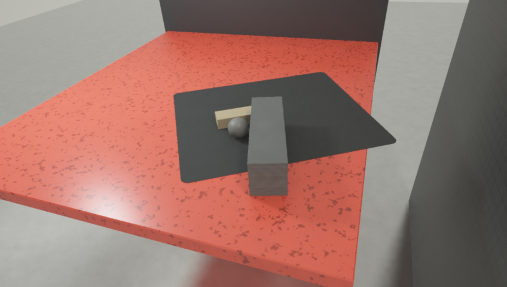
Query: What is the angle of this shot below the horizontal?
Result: 35 degrees.
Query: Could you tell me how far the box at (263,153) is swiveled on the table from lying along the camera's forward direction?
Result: 4 degrees.
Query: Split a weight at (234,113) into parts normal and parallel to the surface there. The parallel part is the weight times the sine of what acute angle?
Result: 0 degrees.
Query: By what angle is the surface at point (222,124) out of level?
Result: 90 degrees.
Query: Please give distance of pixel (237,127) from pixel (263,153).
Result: 0.15 meters.
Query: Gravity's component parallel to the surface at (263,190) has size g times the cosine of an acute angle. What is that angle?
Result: 0 degrees.
